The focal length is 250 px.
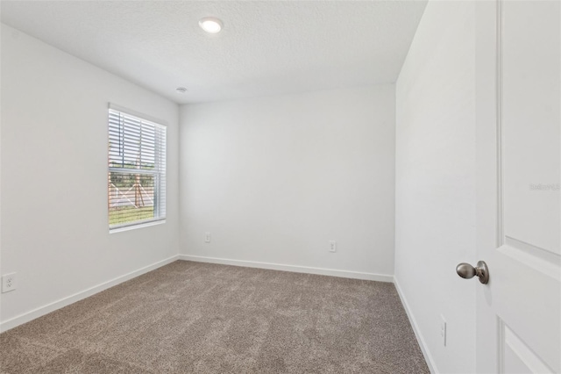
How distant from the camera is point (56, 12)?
182cm

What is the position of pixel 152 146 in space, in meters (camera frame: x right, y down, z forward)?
(-1.76, -0.56, 3.42)

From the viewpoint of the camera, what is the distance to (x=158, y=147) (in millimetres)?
3529

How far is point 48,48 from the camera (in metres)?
2.23

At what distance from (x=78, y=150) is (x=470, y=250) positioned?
10.6ft

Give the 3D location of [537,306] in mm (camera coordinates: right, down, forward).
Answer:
(520, 242, 505)

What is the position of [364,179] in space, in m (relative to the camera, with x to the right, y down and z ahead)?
(1.04, -0.09, 3.09)

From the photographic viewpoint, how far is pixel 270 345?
5.92 ft

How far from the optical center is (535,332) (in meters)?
0.51

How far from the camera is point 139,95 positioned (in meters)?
3.17

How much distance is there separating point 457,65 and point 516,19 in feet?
2.37

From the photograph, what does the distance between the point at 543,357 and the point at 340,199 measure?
2.71 metres

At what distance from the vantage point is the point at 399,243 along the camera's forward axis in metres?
2.71

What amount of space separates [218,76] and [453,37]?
2.31 metres

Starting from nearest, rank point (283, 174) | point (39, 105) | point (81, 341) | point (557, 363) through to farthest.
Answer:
point (557, 363), point (81, 341), point (39, 105), point (283, 174)

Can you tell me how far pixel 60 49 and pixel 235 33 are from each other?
169 cm

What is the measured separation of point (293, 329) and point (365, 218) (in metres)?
1.63

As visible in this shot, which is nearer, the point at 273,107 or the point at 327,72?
the point at 327,72

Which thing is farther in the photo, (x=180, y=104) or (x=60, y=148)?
(x=180, y=104)

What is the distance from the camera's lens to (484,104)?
72cm

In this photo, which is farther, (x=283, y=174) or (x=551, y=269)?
(x=283, y=174)

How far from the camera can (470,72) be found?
1066 millimetres

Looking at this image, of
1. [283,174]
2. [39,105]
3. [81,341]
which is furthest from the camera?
[283,174]
